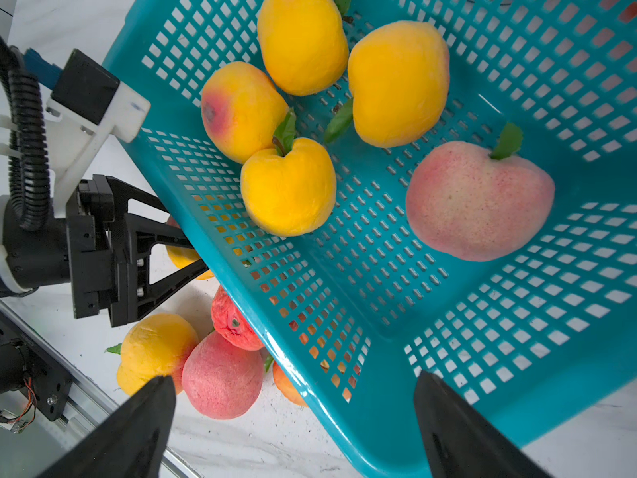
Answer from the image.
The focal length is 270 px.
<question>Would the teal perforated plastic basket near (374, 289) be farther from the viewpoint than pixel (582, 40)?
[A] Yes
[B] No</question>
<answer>[A] Yes</answer>
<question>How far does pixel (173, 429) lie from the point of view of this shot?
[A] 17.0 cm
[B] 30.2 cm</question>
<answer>[B] 30.2 cm</answer>
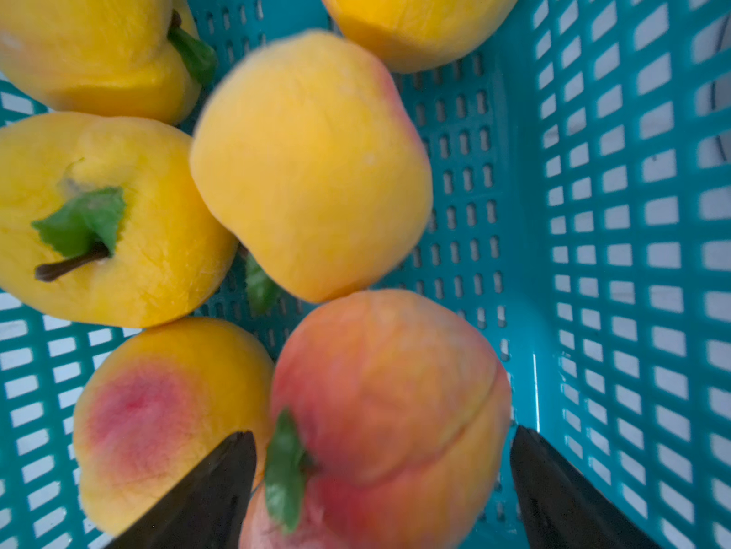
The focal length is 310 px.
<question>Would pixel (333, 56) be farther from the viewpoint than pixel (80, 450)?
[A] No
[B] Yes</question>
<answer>[A] No</answer>
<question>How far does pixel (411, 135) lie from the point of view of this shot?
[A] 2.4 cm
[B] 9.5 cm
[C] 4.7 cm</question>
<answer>[B] 9.5 cm</answer>
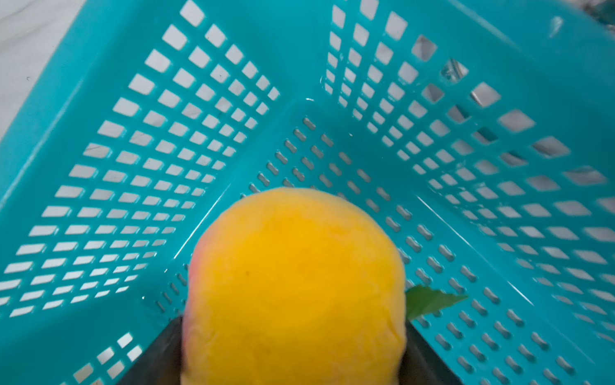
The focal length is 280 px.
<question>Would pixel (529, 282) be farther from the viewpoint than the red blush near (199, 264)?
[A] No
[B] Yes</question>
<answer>[B] Yes</answer>
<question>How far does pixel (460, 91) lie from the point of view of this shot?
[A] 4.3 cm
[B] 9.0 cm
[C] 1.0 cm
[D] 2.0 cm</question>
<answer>[B] 9.0 cm</answer>
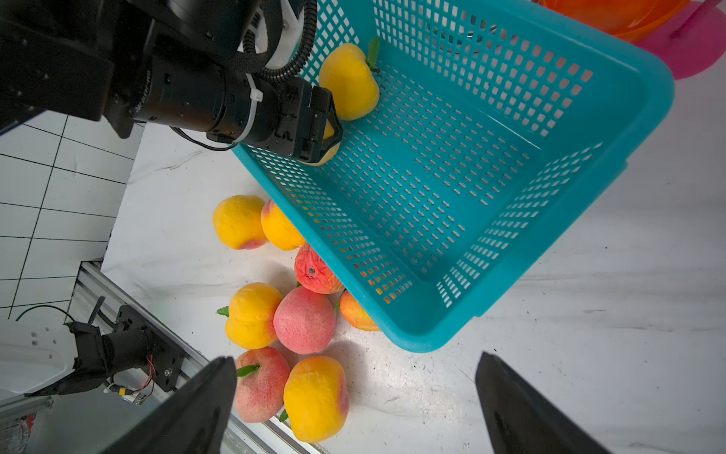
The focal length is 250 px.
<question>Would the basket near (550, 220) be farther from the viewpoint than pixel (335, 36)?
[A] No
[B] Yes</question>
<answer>[A] No</answer>
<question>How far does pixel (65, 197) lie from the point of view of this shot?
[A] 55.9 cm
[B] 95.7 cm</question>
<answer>[A] 55.9 cm</answer>
